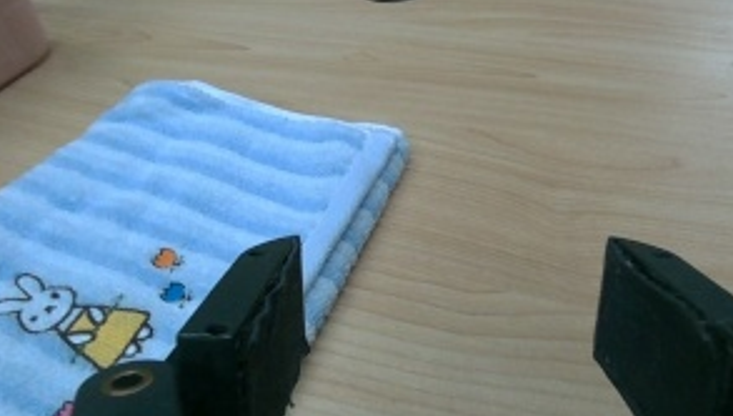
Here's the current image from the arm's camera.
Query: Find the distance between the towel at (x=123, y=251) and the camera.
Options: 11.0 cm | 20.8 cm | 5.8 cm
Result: 20.8 cm
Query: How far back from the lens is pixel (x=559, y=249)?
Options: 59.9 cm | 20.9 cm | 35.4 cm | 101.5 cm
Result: 20.9 cm
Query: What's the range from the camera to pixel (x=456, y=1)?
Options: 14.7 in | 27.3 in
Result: 14.7 in
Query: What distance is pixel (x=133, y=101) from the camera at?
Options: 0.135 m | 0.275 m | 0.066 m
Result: 0.275 m
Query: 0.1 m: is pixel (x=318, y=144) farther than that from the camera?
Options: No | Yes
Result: Yes
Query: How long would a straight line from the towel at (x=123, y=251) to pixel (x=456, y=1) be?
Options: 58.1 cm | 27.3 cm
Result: 27.3 cm
